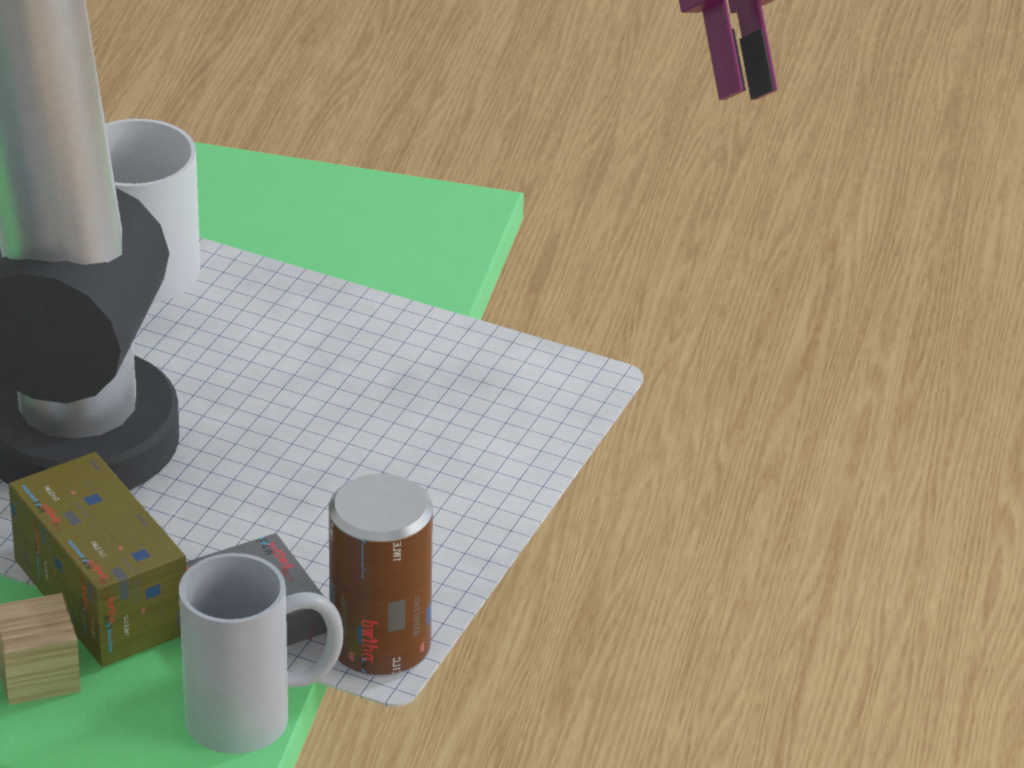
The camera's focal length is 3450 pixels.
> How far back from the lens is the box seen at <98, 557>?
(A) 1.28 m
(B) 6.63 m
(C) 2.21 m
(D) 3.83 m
(C) 2.21 m
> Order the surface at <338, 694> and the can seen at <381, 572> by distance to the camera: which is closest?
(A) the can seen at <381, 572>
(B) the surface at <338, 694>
(A) the can seen at <381, 572>
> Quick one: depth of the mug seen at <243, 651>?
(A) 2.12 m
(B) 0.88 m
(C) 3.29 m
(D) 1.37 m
(A) 2.12 m
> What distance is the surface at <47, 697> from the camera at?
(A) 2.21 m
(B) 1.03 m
(A) 2.21 m
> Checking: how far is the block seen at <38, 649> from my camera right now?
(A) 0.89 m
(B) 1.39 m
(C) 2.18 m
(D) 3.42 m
(C) 2.18 m
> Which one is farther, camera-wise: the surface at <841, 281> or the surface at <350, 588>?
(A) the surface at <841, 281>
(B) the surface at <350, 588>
(A) the surface at <841, 281>
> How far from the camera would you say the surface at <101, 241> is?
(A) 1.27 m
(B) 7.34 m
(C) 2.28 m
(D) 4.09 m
(C) 2.28 m
